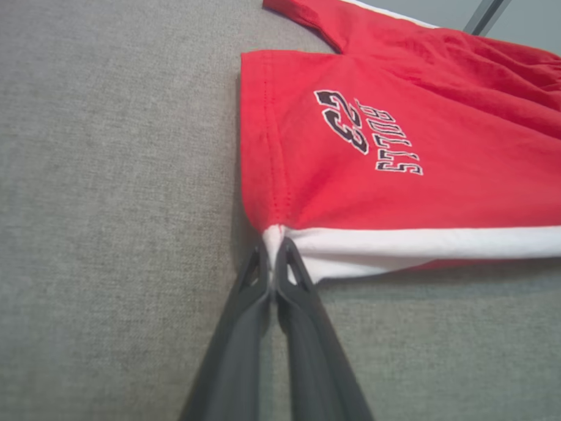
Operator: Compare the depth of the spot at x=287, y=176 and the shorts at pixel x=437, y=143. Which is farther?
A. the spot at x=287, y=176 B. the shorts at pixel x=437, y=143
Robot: B. the shorts at pixel x=437, y=143
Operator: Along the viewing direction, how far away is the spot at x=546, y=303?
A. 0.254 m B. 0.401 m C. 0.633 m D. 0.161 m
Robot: D. 0.161 m
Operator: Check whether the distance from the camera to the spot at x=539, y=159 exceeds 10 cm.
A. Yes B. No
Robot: A. Yes
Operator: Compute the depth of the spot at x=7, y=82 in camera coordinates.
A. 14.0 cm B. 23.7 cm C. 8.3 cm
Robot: A. 14.0 cm
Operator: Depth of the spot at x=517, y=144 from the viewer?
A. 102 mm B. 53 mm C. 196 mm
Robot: C. 196 mm
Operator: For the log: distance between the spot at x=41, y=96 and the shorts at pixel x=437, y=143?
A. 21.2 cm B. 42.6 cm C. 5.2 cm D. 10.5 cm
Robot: A. 21.2 cm
